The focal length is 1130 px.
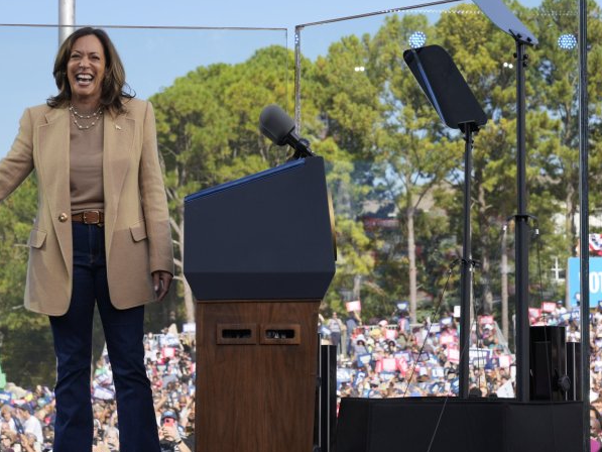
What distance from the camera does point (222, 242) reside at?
2.55 meters

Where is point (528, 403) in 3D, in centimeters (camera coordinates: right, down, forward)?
(49, 38, 238)

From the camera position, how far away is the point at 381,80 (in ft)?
16.8

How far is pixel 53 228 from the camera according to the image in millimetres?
2723

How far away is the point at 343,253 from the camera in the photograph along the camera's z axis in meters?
5.00

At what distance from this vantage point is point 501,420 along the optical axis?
7.67 ft

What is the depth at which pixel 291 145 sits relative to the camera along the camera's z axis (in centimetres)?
278

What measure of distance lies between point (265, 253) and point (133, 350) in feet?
1.52

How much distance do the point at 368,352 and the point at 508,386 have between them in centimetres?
64

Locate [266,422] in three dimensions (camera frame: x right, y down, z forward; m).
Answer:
(-0.08, 0.44, 2.54)

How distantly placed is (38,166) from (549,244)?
96.7 inches

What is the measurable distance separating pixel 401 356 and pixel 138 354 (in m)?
2.20

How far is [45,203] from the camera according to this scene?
8.97 feet

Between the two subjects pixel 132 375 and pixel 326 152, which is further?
pixel 326 152

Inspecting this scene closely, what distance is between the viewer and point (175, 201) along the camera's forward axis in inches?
198

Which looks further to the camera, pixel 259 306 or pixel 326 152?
pixel 326 152

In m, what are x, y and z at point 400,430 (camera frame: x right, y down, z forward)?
(0.22, 0.45, 2.45)

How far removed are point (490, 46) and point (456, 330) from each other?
1219 mm

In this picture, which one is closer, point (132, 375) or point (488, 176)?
point (132, 375)

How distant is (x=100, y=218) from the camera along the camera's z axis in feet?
9.02

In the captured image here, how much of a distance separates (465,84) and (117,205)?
1330mm
